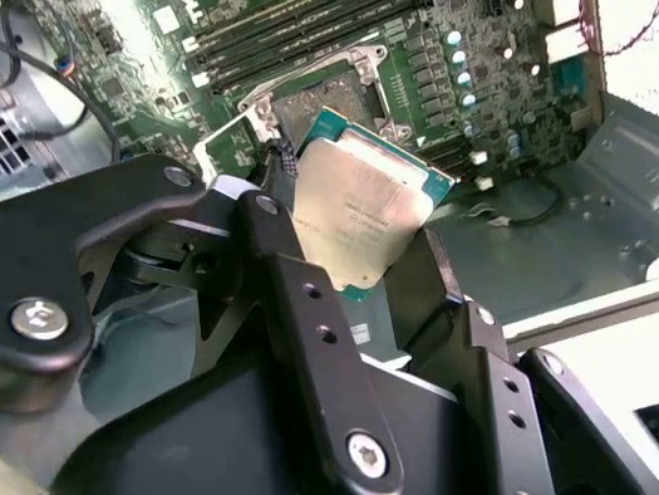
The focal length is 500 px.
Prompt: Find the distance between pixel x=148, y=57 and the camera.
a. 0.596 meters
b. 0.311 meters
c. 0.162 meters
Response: b

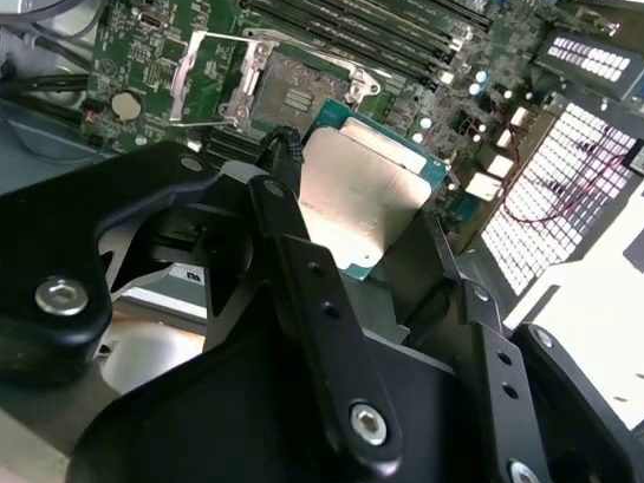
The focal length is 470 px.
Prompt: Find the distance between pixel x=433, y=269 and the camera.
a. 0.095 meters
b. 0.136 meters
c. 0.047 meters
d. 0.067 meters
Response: b

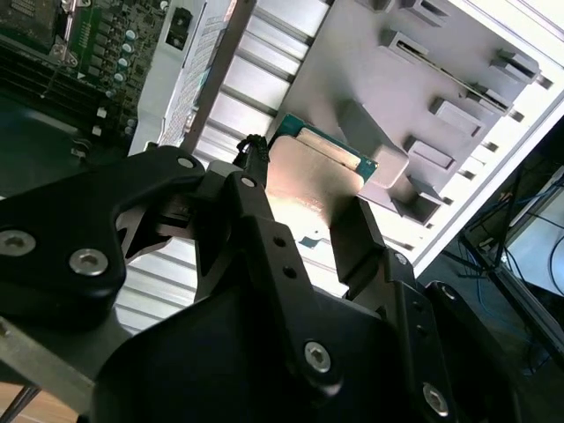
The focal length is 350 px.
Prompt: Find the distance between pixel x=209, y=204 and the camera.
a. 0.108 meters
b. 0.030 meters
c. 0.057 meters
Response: a

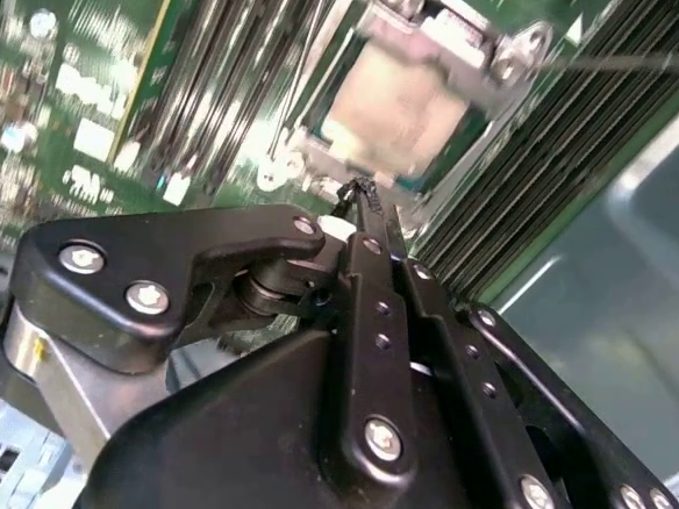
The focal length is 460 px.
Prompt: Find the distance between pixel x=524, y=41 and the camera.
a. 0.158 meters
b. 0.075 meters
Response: a

